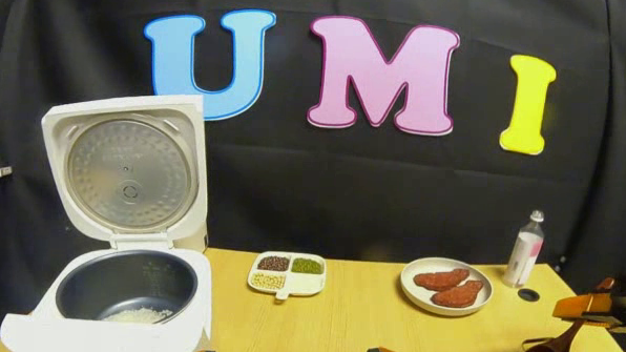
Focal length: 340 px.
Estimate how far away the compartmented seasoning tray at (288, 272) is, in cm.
72.9
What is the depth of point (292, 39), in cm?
68.9
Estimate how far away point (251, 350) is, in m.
0.48
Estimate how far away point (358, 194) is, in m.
0.81
